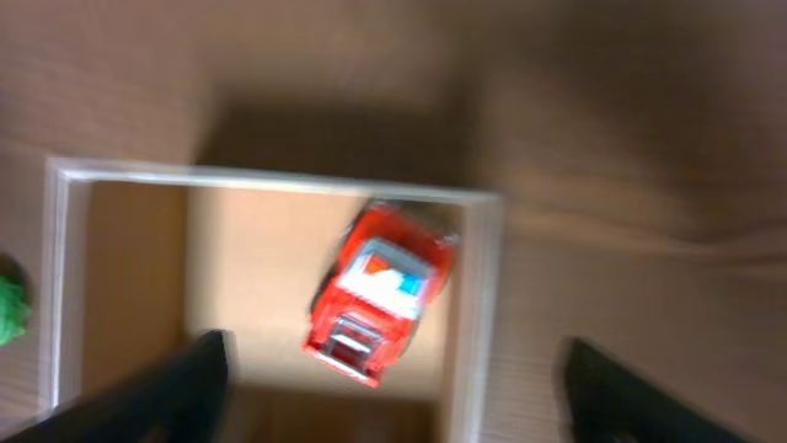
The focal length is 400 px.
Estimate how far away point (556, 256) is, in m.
0.27
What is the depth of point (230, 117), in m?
0.28
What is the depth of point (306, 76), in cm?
27.5
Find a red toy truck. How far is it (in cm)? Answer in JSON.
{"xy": [384, 281], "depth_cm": 20.6}
